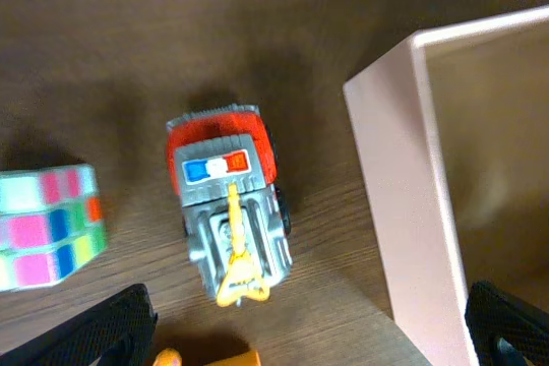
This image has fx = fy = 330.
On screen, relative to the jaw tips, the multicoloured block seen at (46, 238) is higher.
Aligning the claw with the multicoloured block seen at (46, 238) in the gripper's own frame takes 127 mm left and 20 mm down.
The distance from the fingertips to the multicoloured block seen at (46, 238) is 141 mm.
